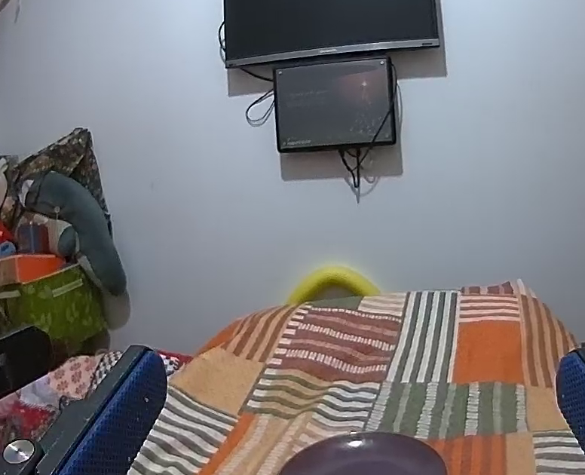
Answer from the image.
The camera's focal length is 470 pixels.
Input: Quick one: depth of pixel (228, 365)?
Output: 0.76 m
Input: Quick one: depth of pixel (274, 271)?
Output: 1.71 m
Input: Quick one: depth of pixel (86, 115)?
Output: 1.80 m
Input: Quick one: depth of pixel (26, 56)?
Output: 1.86 m
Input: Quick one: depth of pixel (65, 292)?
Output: 1.65 m
